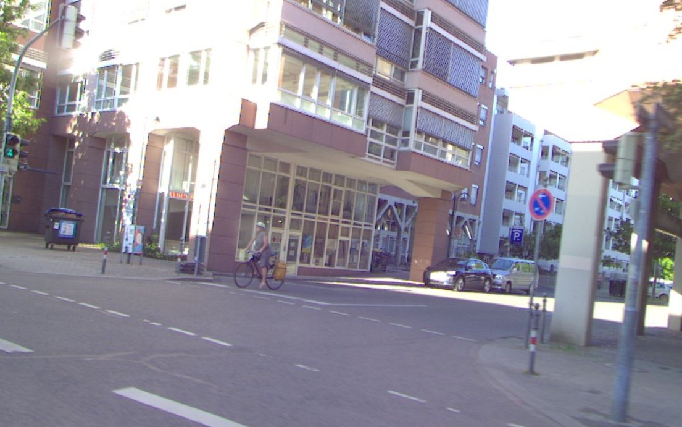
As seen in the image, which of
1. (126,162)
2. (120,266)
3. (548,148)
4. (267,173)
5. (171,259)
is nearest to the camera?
(120,266)

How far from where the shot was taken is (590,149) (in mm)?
13341

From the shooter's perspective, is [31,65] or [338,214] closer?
[31,65]

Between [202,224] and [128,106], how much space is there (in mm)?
7705

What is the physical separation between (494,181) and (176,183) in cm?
4170

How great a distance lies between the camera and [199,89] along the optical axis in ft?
75.4

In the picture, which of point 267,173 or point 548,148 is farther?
point 548,148

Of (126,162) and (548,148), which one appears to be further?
(548,148)

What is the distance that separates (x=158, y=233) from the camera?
83.0 ft

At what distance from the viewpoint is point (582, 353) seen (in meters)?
12.0

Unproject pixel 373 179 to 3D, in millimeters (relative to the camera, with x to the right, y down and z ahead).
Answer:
(1696, -1734, 32582)

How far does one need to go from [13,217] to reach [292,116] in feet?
55.3

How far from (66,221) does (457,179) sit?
60.1ft

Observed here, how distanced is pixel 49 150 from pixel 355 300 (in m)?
21.2

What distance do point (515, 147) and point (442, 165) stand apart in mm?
34138

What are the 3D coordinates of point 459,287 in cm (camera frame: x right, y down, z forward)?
(564, 340, 2913)

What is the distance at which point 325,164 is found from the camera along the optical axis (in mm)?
29297

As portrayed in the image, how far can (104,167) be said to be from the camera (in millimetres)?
28625

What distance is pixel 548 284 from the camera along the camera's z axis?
51.7 meters

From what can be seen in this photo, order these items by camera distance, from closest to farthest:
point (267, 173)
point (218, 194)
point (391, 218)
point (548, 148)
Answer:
point (218, 194), point (267, 173), point (391, 218), point (548, 148)

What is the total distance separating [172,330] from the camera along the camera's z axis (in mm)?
8528

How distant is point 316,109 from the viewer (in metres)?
23.0

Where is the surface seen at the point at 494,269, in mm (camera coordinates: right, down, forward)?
(8485, 2972, 33961)
